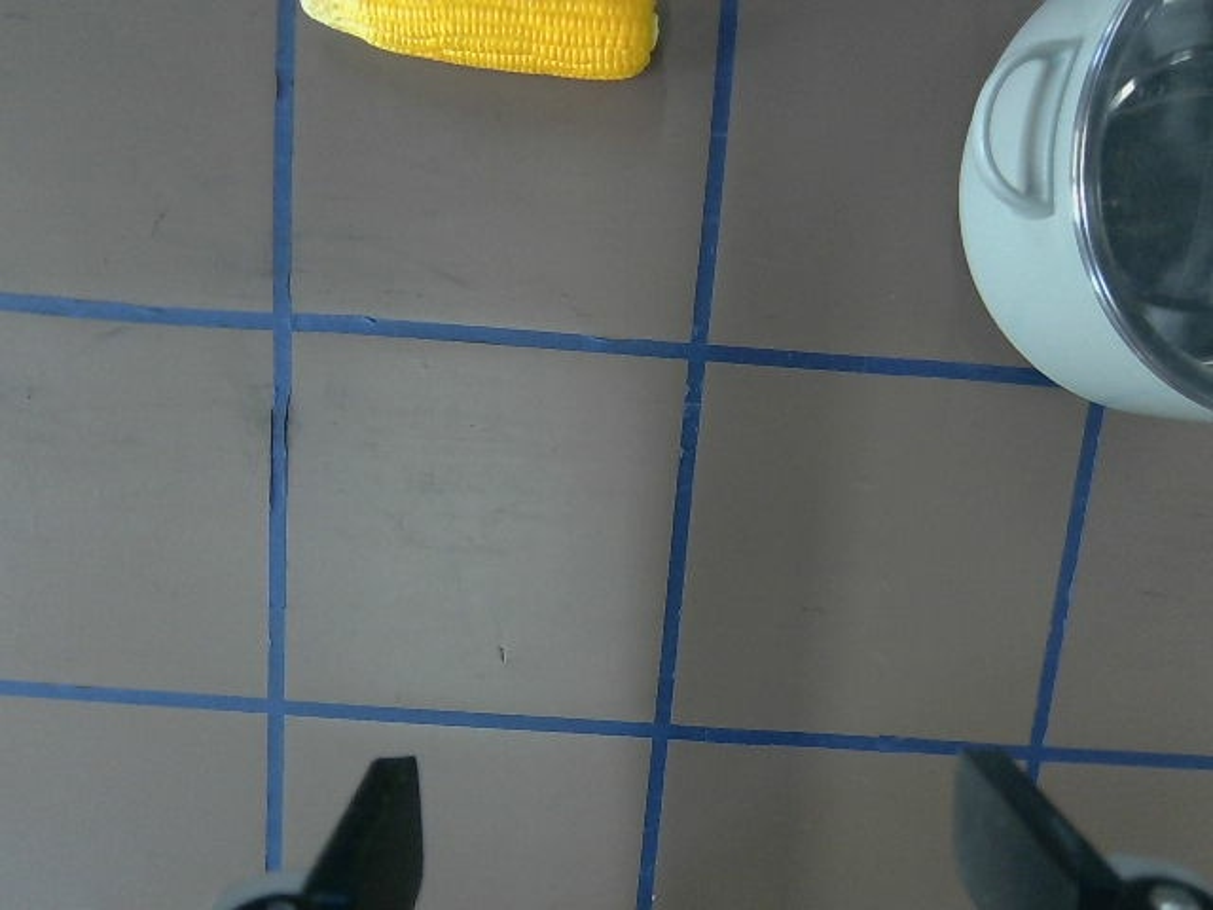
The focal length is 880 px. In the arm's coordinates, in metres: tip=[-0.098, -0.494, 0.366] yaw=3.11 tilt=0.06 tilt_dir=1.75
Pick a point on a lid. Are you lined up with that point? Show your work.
Lid: at (1143, 165)
Where the gripper would land: (625, 456)
Offset right in the picture: about 0.265 m
Offset up in the picture: about 0.156 m
Picture right, in the arm's axes = (cos(yaw), sin(yaw)) = (cos(3.11), sin(3.11)) = (-1.000, 0.032)
Picture up, in the arm's axes = (-sin(yaw), cos(yaw)) = (-0.032, -1.000)
Move = offset right * picture right + offset up * picture up = 0.265 * (-1.000, 0.032) + 0.156 * (-0.032, -1.000) = (-0.270, -0.148) m
Goal = tip + move = (-0.098, -0.494) + (-0.270, -0.148) = (-0.368, -0.642) m
Distance to move = sqrt((-0.270)^2 + (-0.148)^2) = 0.308 m
Lined up (within 0.02 m)? 0.308 >= 0.02, so no
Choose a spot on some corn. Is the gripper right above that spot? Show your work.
Corn: at (575, 38)
Where the gripper would land: (625, 456)
Offset right in the picture: about -0.025 m
Offset up in the picture: about 0.220 m
Picture right, in the arm's axes = (cos(yaw), sin(yaw)) = (cos(3.11), sin(3.11)) = (-1.000, 0.032)
Picture up, in the arm's axes = (-sin(yaw), cos(yaw)) = (-0.032, -1.000)
Move = offset right * picture right + offset up * picture up = -0.025 * (-1.000, 0.032) + 0.220 * (-0.032, -1.000) = (0.018, -0.221) m
Goal = tip + move = (-0.098, -0.494) + (0.018, -0.221) = (-0.080, -0.715) m
Distance to move = sqrt(0.018^2 + (-0.221)^2) = 0.222 m
Lined up (within 0.02 m)? 0.222 >= 0.02, so no
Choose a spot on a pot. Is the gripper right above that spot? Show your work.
Pot: at (1088, 150)
Where the gripper would land: (625, 456)
Offset right in the picture: about 0.188 m
Offset up in the picture: about 0.148 m
Picture right, in the arm's axes = (cos(yaw), sin(yaw)) = (cos(3.11), sin(3.11)) = (-1.000, 0.032)
Picture up, in the arm's axes = (-sin(yaw), cos(yaw)) = (-0.032, -1.000)
Move = offset right * picture right + offset up * picture up = 0.188 * (-1.000, 0.032) + 0.148 * (-0.032, -1.000) = (-0.193, -0.142) m
Goal = tip + move = (-0.098, -0.494) + (-0.193, -0.142) = (-0.291, -0.636) m
Distance to move = sqrt((-0.193)^2 + (-0.142)^2) = 0.240 m
Lined up (within 0.02 m)? 0.240 >= 0.02, so no
